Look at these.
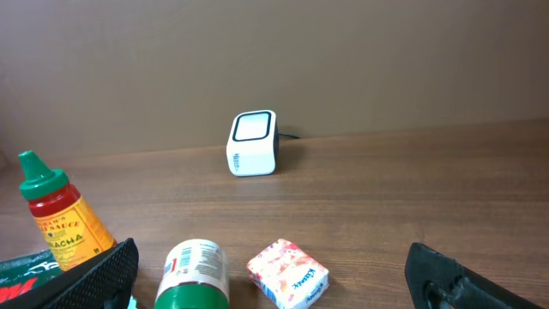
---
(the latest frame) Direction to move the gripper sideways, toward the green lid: left.
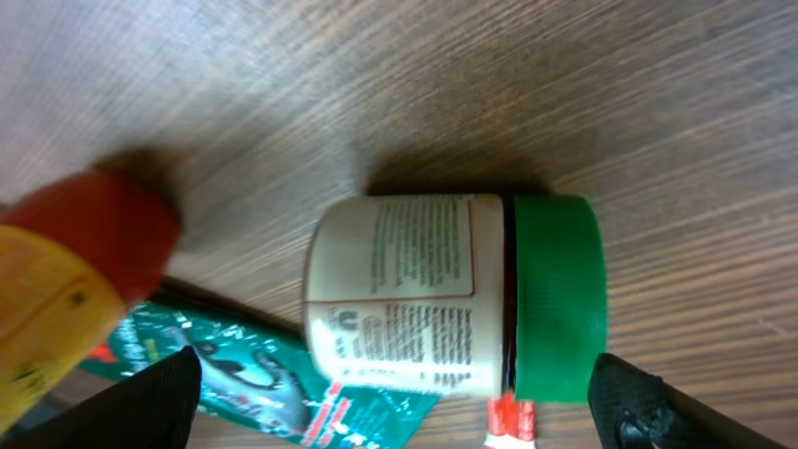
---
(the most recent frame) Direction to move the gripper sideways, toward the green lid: right.
